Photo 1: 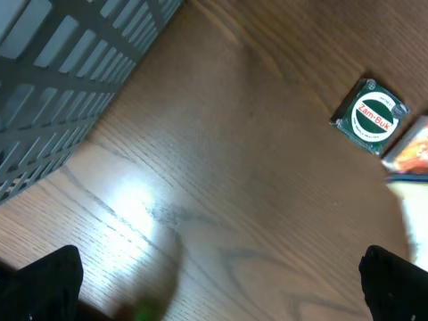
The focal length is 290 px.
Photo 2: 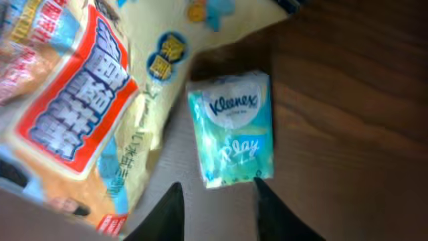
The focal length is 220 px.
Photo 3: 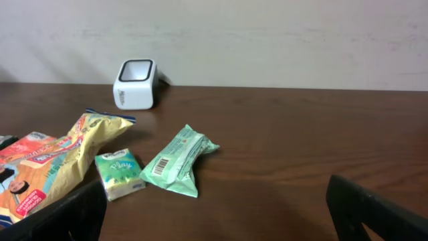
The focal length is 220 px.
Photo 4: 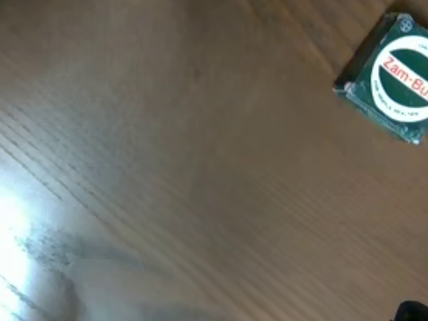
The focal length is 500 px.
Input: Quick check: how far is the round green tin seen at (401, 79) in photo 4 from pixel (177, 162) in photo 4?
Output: 15.7cm.
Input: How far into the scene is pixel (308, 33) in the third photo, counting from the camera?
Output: 52.6cm.
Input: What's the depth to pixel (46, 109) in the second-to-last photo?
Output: 52.3cm.
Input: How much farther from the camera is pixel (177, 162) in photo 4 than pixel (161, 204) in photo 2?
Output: 27.7cm.
